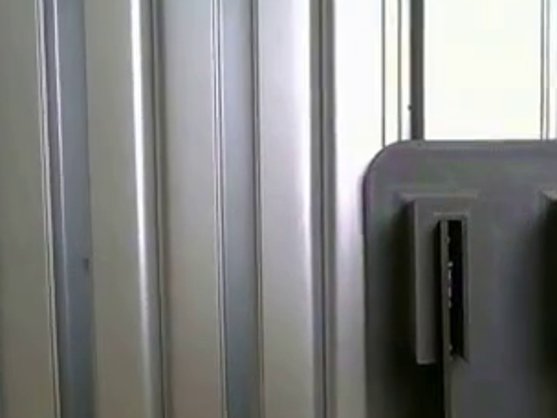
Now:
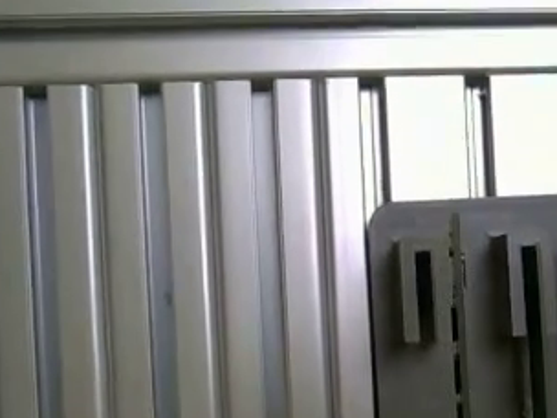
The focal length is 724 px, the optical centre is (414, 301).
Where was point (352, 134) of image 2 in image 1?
[369, 30]
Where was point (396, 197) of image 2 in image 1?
[429, 130]
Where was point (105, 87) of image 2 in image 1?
out of view
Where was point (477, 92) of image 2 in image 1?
out of view
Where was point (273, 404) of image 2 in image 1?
out of view
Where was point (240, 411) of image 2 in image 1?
out of view
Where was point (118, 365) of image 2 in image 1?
[12, 358]
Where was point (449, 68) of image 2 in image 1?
out of view
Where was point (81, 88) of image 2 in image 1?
out of view
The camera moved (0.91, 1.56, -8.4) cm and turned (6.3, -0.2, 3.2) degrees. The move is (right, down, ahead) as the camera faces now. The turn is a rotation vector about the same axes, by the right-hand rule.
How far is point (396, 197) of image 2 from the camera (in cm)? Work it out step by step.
In image 1: (429, 130)
Lens distortion: small
Without the rotation = (429, 130) rotated by (-6.3, 0.2, -3.2) degrees = (424, 212)
Shift in x = 424 - 396 = 28 px
Pixels from centre = 424 - 414 = 10 px
Depth = (focal length · move right - pixels from centre · move ahead) / shift = (724 · 0.91 - 10 · (-8.4)) / 28 = (658.84 - (-84)) / 28 = 742.84 / 28 = 26.5 cm
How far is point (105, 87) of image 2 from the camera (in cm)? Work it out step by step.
In image 1: out of view, so can't triangulate
Depth by eye ≈ 25.8 cm
